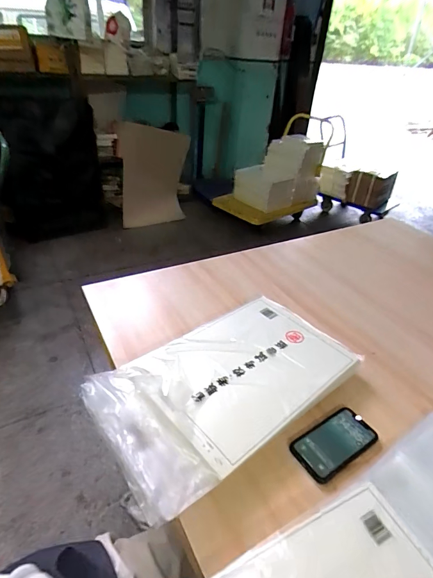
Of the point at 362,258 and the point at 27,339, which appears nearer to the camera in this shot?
the point at 362,258

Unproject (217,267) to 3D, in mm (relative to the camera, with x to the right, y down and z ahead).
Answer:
(3, -63, 1060)

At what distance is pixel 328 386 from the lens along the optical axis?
2.183ft

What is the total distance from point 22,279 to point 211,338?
6.067 ft

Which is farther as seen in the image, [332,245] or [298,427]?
[332,245]

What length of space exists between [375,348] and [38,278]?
83.38 inches

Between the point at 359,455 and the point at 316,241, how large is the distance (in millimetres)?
698

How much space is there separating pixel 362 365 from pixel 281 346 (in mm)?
170

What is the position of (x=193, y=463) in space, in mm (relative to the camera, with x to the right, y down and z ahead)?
(-34, 257, 528)

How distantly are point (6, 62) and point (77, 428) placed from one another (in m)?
2.242

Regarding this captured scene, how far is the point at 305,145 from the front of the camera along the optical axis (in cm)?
268.9

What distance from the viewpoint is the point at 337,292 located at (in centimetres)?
93.6

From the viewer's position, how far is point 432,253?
3.690 ft

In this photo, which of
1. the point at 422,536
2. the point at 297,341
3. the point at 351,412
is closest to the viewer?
the point at 422,536

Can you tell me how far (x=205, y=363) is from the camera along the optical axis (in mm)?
680

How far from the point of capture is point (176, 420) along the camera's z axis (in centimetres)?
57.9

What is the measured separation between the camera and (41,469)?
137.7cm

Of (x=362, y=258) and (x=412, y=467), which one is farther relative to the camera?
(x=362, y=258)

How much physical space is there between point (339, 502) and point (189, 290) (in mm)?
602

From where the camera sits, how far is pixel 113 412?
23.28 inches

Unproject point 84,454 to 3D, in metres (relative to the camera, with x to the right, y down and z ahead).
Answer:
(-0.522, 0.651, 1.415)

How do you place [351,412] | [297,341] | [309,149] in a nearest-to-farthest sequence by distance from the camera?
[351,412]
[297,341]
[309,149]

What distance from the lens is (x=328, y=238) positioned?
3.759 feet
